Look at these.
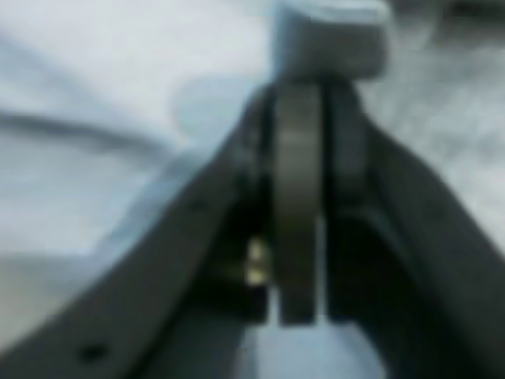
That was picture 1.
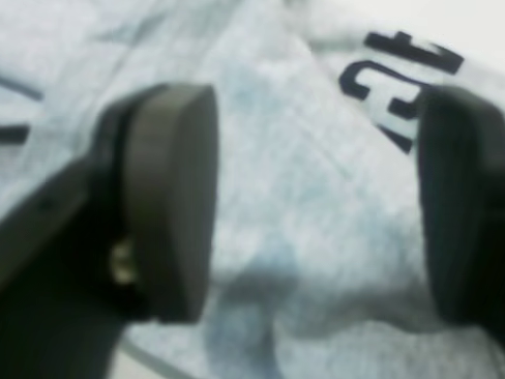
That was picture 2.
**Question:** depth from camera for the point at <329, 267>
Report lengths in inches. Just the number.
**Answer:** 6.9

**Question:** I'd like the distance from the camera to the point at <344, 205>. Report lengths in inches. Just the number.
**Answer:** 6.9

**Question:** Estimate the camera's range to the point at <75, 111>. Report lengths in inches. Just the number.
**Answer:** 8.3

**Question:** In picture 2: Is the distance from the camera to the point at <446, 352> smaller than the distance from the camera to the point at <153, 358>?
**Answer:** Yep

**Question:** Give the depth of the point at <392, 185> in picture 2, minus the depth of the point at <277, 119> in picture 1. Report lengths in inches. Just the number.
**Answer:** 2.9

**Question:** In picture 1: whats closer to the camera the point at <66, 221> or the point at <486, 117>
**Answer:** point at <486, 117>

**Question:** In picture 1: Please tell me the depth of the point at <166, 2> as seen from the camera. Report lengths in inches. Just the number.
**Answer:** 7.1

